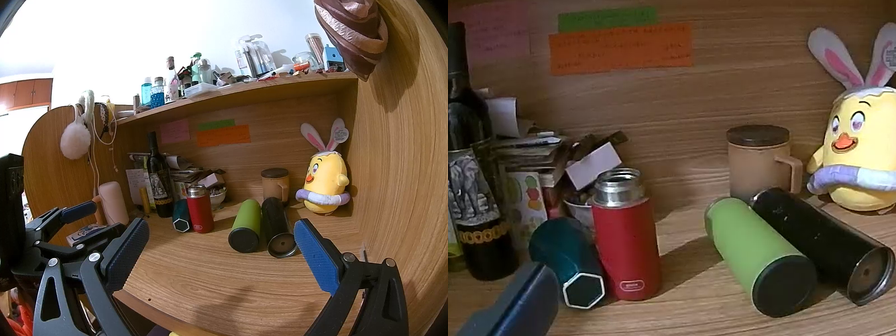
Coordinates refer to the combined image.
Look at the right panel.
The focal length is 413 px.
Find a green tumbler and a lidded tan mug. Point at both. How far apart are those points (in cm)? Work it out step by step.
Green tumbler: pixel (761, 256), depth ~ 36.8 cm
Lidded tan mug: pixel (761, 161), depth ~ 55.6 cm
Difference across the image ~ 8.1 cm
Depth difference = 55.6 - 36.8 = 18.8 cm
Total distance = sqrt(difference across the image**2 + depth difference**2) = sqrt(8.1**2 + 18.8**2) = 20.5 cm
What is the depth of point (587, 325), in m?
0.354
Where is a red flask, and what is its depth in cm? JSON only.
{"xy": [625, 243], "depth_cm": 37.5}
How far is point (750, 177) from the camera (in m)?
0.567
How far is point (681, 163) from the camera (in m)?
0.633
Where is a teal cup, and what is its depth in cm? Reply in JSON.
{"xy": [570, 272], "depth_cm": 36.0}
